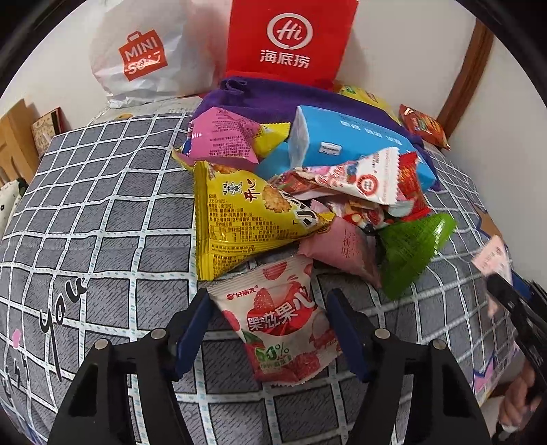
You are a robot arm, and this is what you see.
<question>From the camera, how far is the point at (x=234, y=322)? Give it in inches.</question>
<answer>3.9in</answer>
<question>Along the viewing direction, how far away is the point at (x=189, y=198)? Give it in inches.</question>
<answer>6.7in</answer>
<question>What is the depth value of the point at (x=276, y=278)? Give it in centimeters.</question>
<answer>11.5cm</answer>
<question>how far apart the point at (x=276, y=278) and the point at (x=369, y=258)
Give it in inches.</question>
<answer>2.9in</answer>
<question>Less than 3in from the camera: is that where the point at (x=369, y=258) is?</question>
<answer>no</answer>
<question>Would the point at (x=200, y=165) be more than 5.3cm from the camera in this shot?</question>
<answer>yes</answer>
